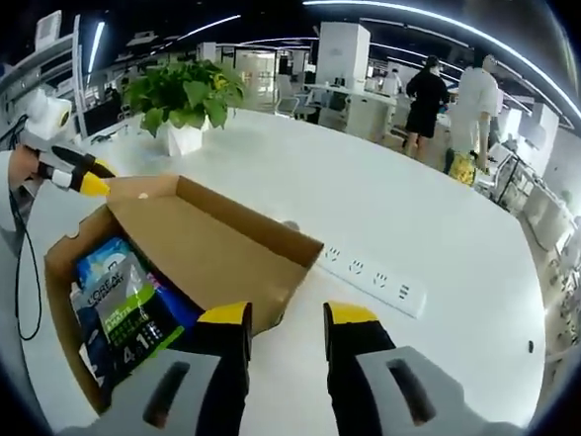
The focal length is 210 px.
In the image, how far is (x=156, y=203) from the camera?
0.30 meters

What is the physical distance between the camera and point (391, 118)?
2380mm

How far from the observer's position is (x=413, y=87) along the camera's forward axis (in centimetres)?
171.0

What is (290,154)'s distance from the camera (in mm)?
574

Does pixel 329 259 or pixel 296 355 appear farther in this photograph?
pixel 329 259

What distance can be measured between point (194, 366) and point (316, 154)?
1.964ft

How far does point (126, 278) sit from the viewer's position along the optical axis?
16.6cm

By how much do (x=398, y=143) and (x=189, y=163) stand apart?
279.1cm

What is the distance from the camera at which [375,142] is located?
2.77m

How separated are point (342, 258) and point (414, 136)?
7.894 feet

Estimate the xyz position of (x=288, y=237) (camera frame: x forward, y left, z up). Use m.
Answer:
(0.276, 0.003, -0.026)

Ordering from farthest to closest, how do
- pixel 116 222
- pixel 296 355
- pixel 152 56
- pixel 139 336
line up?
1. pixel 152 56
2. pixel 116 222
3. pixel 296 355
4. pixel 139 336

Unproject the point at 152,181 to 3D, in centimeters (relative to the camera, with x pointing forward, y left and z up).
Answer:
(30.4, 24.1, 6.3)

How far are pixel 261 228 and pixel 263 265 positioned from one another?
64 millimetres

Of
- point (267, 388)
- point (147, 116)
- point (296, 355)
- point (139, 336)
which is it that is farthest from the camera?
point (147, 116)

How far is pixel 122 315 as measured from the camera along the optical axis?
0.427 feet

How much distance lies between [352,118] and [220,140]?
2535 mm

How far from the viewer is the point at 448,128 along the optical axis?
1808 mm

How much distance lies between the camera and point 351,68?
3919 millimetres

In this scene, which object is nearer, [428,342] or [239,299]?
[239,299]

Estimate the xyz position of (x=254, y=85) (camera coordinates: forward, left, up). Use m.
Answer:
(4.828, 0.975, 3.628)

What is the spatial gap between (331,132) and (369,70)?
5.63m

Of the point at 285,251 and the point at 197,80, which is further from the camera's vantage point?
the point at 197,80
